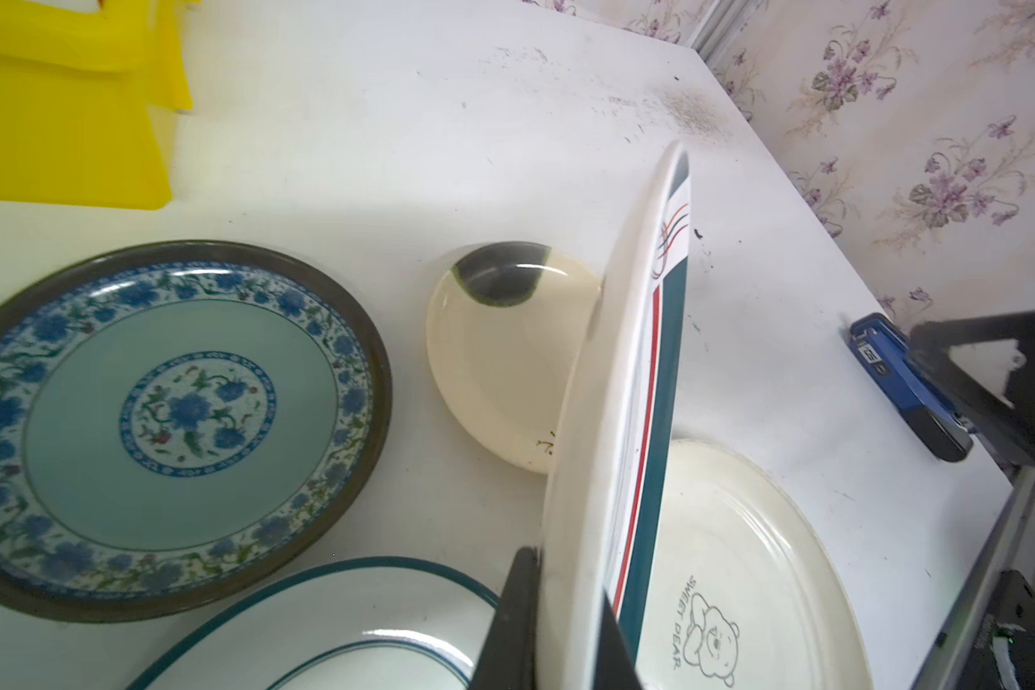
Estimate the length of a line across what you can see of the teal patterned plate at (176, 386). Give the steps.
Real size ~ 14.8 cm
Edge pixels: (175, 242), (175, 611)
Apparent size = 611 - 242 = 369 px
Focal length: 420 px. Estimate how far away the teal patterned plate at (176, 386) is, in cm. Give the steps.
Depth = focal length * real size / apparent size = 420 * 14.8 / 369 = 16.8 cm
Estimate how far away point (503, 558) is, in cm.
21.6
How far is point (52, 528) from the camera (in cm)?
15.1
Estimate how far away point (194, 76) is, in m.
0.27
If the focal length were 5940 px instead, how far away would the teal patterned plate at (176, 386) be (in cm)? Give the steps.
Depth = focal length * real size / apparent size = 5940 * 14.8 / 369 = 238.2 cm
